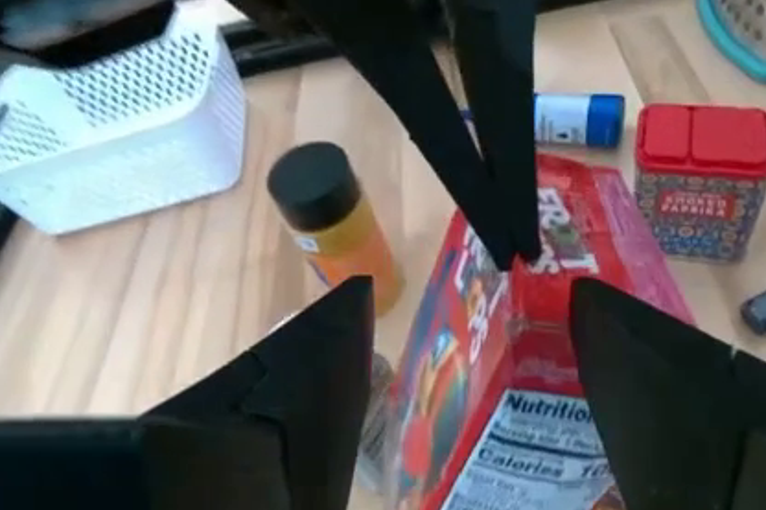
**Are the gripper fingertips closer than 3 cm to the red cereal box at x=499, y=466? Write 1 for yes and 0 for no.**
0

